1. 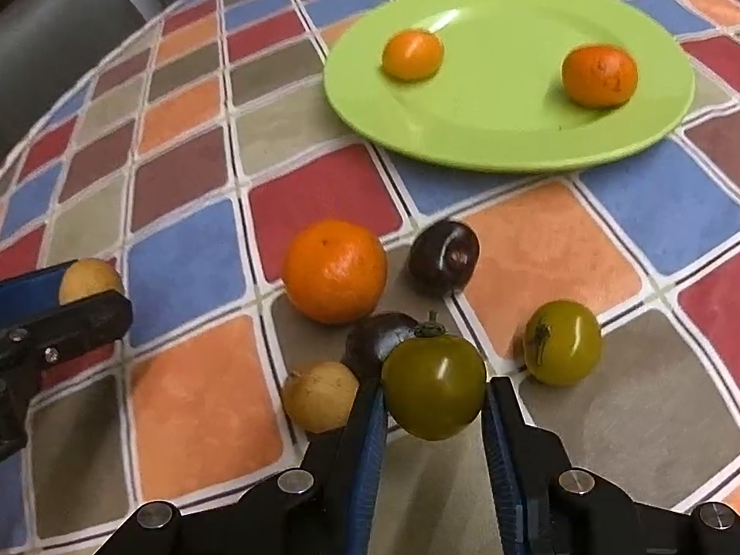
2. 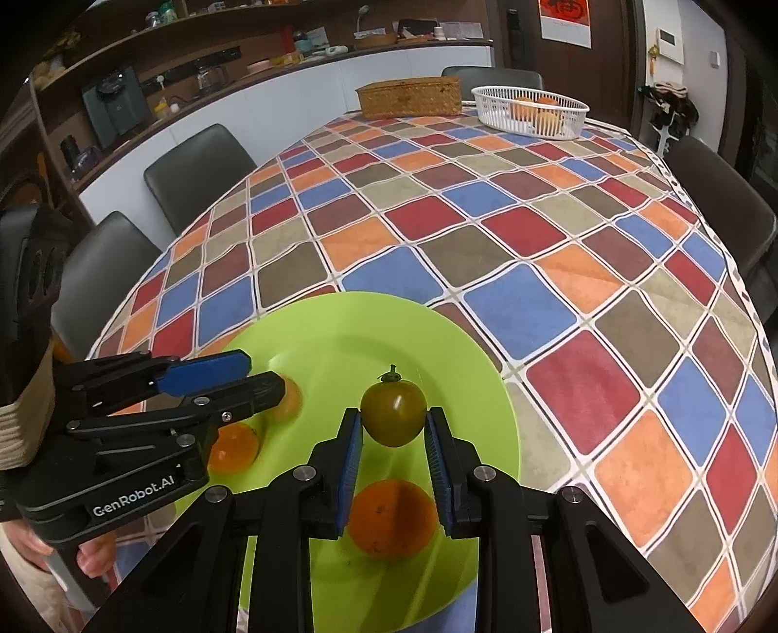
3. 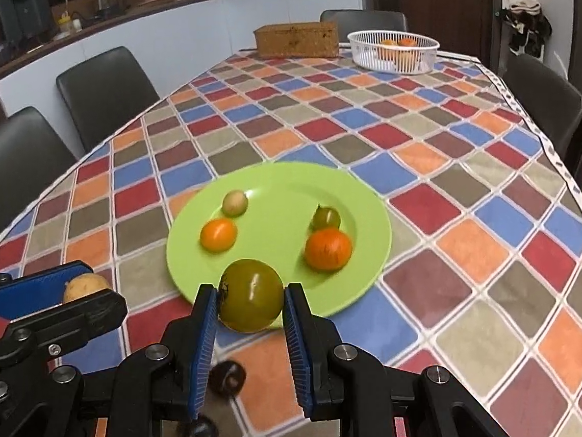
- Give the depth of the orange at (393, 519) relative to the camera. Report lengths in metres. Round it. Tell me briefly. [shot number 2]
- 0.11 metres.
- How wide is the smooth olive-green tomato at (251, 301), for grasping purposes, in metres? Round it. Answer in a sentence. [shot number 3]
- That'd be about 0.02 metres.
